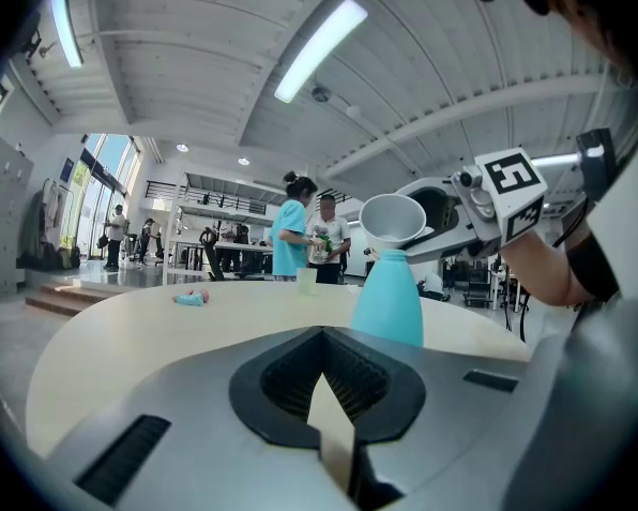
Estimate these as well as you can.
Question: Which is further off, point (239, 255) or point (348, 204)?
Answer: Point (348, 204)

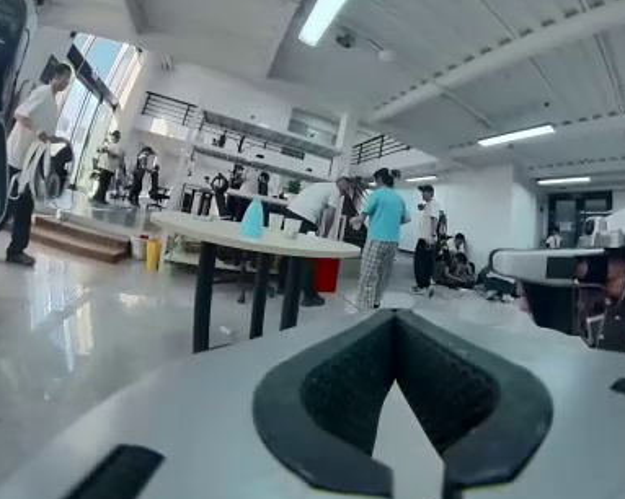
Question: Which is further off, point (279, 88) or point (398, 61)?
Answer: Point (279, 88)

